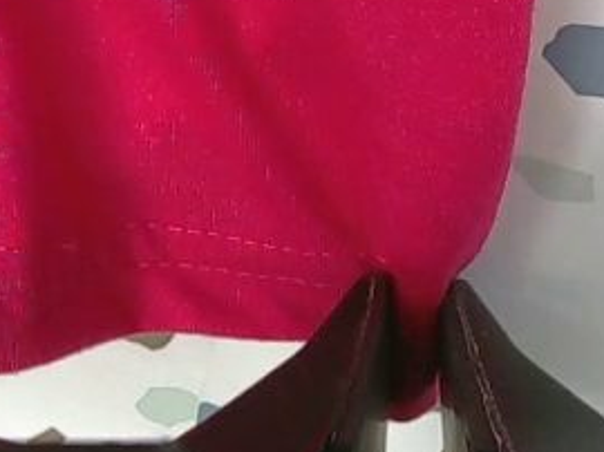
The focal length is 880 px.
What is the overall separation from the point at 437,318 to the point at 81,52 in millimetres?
67

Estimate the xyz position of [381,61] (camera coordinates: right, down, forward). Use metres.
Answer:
(0.011, -0.023, 0.122)

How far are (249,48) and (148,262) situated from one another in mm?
42

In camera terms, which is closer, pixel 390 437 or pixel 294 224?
pixel 294 224

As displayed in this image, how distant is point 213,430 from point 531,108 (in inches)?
2.71

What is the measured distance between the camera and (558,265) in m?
0.140

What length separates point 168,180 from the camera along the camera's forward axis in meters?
0.141

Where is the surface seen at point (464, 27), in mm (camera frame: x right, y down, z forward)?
(22, -27, 116)

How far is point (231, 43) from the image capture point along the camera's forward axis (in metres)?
0.127

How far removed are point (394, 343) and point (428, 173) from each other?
0.030 m

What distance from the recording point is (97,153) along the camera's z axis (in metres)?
0.139

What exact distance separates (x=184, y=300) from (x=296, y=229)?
0.026 meters

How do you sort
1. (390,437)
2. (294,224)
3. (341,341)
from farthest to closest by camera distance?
(390,437), (294,224), (341,341)

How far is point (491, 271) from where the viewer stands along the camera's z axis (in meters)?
0.144

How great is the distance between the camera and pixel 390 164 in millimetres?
129

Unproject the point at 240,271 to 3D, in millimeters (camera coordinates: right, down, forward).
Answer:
(-10, 7, 146)

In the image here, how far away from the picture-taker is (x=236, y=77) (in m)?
0.129

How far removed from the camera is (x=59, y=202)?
14.0 cm

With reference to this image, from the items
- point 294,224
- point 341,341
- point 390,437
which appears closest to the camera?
point 341,341

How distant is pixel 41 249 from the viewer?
14.0 centimetres

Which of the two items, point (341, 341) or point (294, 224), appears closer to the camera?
point (341, 341)

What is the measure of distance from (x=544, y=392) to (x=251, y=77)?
6.3 cm
